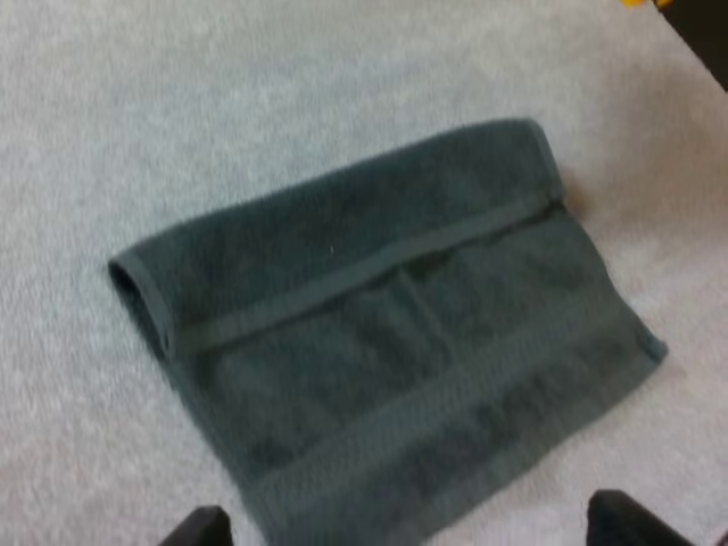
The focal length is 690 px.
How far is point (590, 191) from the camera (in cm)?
45.5
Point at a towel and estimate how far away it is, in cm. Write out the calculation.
Pixel: (380, 334)
Edge pixels: (313, 181), (490, 492)
Size in the image = √((490 - 313)² + (492 - 181)²) = 358 px
True size ≈ 18.7 cm
Depth = focal length × true size / size in the image = 690 × 18.7 / 358 = 36.0 cm
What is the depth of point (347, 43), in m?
0.41
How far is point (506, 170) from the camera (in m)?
0.43
